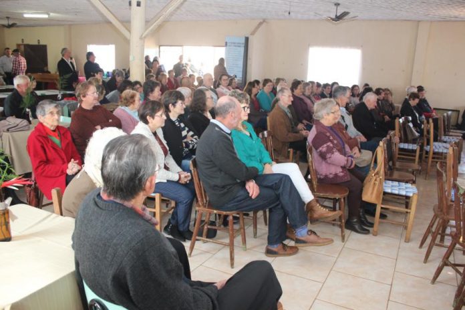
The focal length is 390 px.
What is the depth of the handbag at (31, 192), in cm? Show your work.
Endpoints: (28, 173), (35, 207)
Real size ≈ 28.0 cm
Size in pixels = √((35 − 28)² + (207 − 173)²) = 35 px
Depth = focal length × real size ÷ size in pixels = 390 × 28.0 ÷ 35 = 312.0 cm
